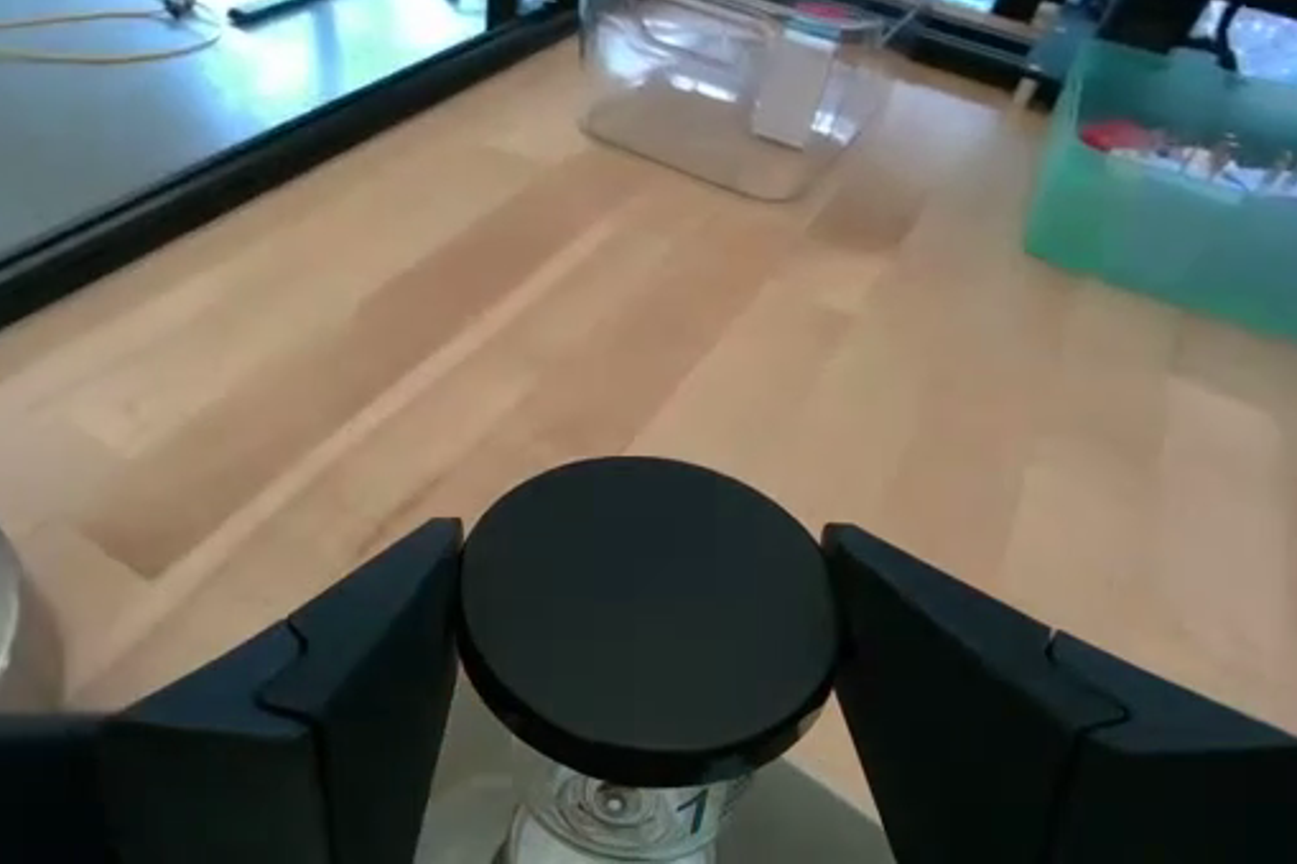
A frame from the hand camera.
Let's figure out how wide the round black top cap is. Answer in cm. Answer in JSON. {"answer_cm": 4.2}
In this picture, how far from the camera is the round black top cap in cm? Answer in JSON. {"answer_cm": 9.2}
